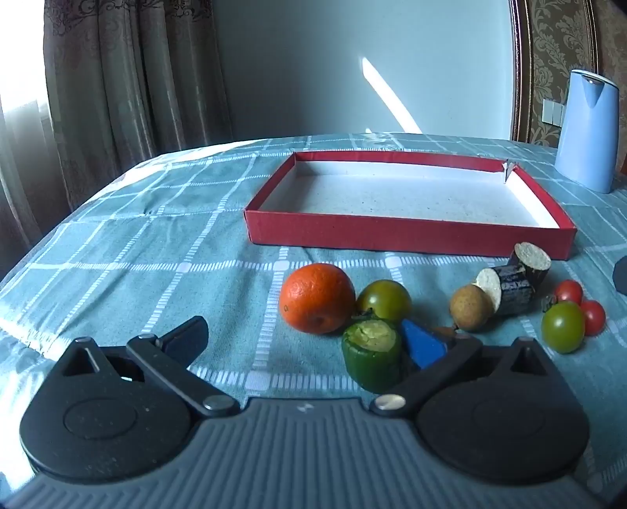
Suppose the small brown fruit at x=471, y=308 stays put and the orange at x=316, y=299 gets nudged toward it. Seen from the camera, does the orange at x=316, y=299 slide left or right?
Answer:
right
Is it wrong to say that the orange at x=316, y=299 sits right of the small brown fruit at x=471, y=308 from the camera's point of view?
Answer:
yes
